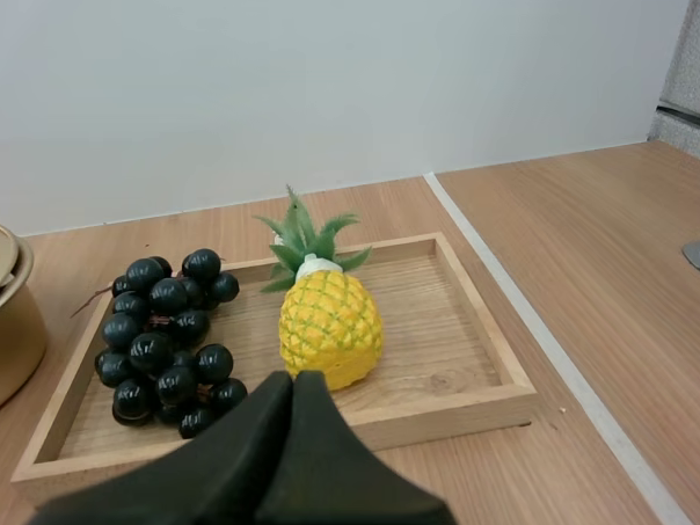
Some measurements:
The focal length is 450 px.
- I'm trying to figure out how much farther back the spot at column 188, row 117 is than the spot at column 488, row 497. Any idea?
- 8.5 inches.
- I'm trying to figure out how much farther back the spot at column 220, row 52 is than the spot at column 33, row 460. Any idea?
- 7.0 inches.
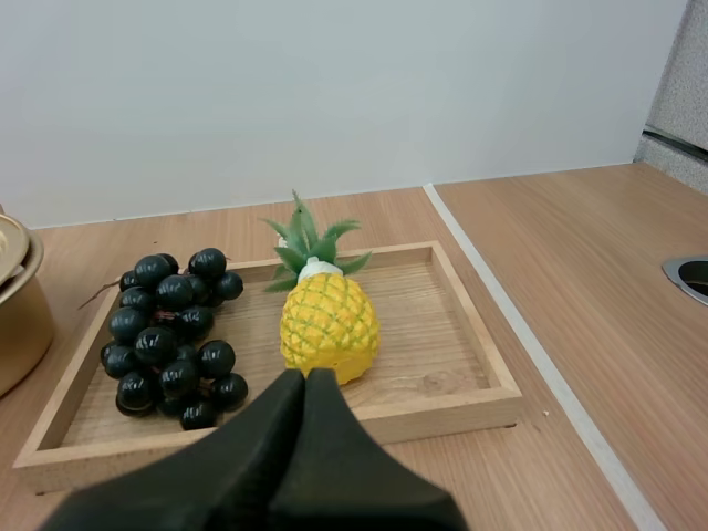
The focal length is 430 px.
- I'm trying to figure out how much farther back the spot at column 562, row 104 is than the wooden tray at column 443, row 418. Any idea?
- 9.2 inches.
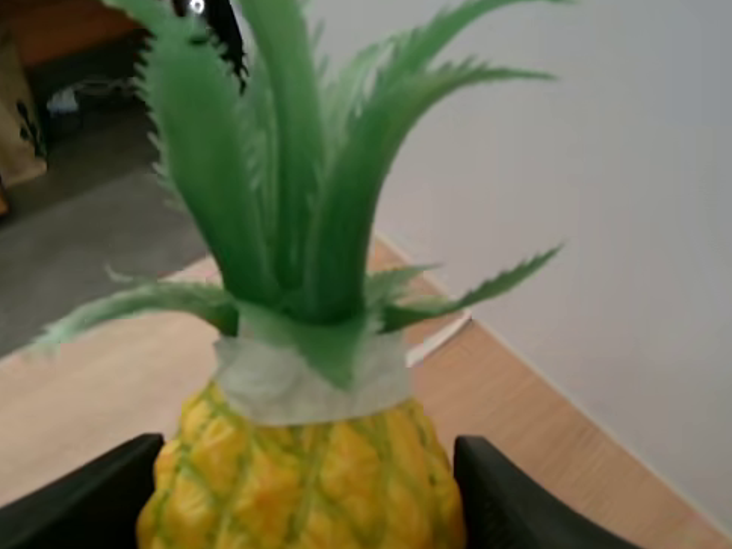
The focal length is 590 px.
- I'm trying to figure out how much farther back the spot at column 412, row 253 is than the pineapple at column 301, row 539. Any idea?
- 17.0 inches.
